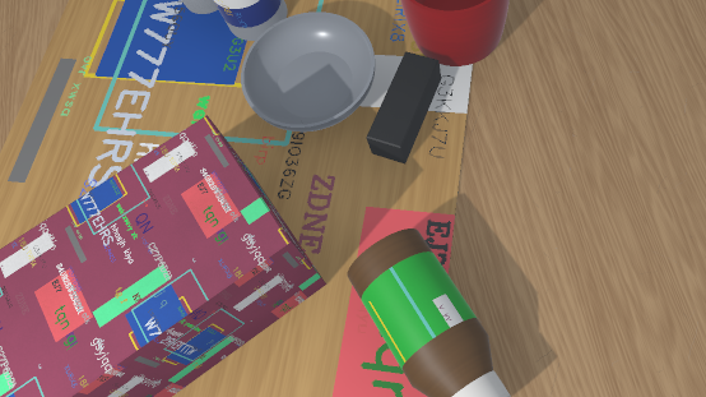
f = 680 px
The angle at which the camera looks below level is 65 deg.
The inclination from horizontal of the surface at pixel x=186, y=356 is 90 deg.
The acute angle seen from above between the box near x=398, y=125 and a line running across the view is 67 deg.
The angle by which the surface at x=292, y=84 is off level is 0 deg.
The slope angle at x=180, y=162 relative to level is 0 deg.
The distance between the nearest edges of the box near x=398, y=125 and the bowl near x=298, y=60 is 12 millimeters.
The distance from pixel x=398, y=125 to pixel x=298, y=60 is 95 millimeters.
